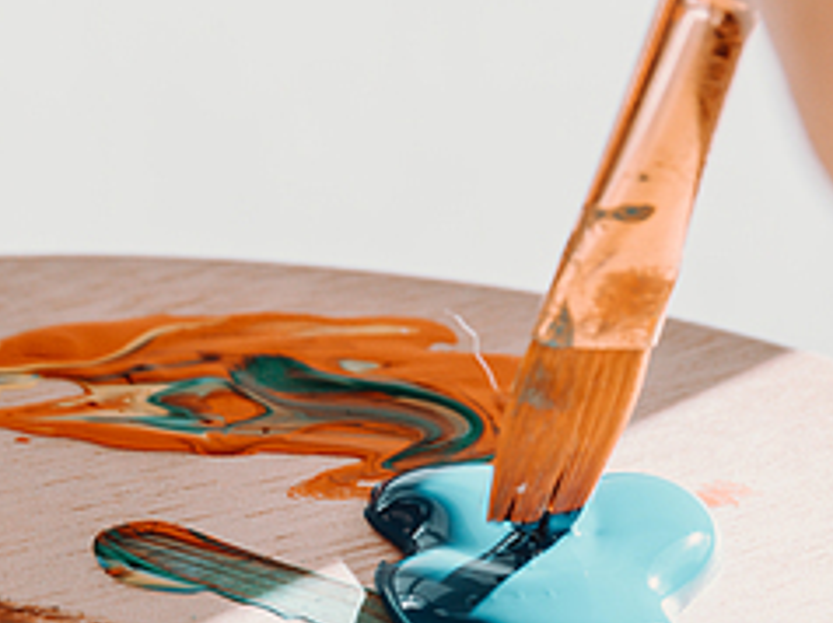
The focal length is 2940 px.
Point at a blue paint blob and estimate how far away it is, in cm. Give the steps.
Location: (544, 586)
Endpoints: (379, 572), (691, 596)
Span in pixels = √((691 - 379)² + (596 - 572)²) = 313 px
Actual span ≈ 3.5 cm
Depth = focal length · actual span / span in pixels = 2940 · 3.5 / 313 = 32.9 cm
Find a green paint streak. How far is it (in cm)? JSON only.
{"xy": [246, 582], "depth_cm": 33.9}
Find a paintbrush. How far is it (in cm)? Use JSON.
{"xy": [624, 246], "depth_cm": 33.9}
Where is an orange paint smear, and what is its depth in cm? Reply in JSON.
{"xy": [260, 386], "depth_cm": 38.7}
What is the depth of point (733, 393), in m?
0.39
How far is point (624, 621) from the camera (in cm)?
32.4
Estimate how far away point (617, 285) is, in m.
0.34
